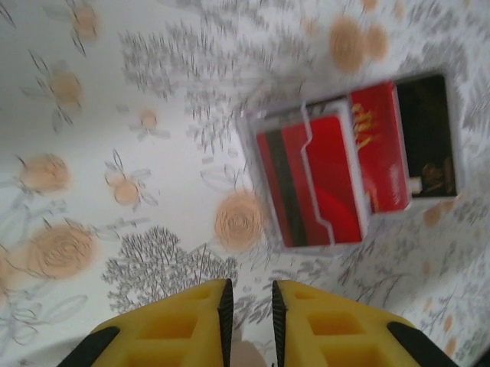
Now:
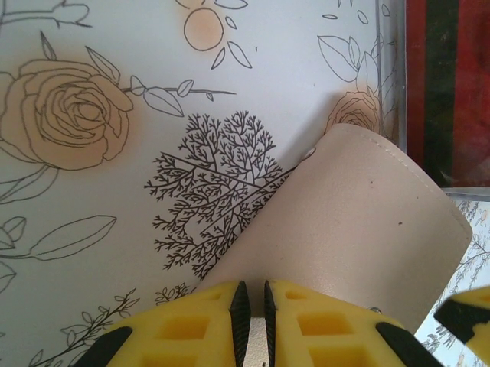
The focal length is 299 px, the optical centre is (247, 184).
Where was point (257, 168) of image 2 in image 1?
[169, 255]
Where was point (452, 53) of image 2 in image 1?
[287, 170]
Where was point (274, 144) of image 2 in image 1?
[178, 239]
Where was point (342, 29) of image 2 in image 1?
[218, 163]
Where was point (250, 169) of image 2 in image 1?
[165, 256]
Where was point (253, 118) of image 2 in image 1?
[162, 227]
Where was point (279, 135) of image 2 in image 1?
[181, 234]
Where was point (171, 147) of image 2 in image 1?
[114, 255]
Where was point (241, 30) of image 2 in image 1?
[148, 185]
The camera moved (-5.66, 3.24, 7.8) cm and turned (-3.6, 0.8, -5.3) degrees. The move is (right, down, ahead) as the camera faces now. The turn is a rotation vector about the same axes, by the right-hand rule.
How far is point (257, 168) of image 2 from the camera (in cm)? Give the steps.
In image 1: (169, 255)
Lens distortion: small
With the camera's turn undone = (169, 255) rotated by (3.6, -0.8, 5.3) degrees = (160, 228)
Parallax in x = 160 − 257 = -97 px
Pixels from centre = 160 − 247 = -87 px
Depth = (focal length × move right − pixels from centre × move ahead) / parallax = (299 × (-5.66) − (-87) × 7.8) / (-97) = (-1692.34 − (-678.6)) / (-97) = -1013.74 / (-97) = 10.5 cm
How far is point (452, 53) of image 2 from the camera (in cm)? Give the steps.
In image 1: (287, 170)
Lens distortion: small
With the camera's turn undone = (287, 170) rotated by (3.6, -0.8, 5.3) degrees = (285, 155)
Parallax in x = 285 − 452 = -167 px
Pixels from centre = 285 − 247 = 38 px
Depth = (focal length × move right − pixels from centre × move ahead) / parallax = (299 × (-5.66) − 38 × 7.8) / (-167) = (-1692.34 − 296.4) / (-167) = -1988.74 / (-167) = 11.9 cm
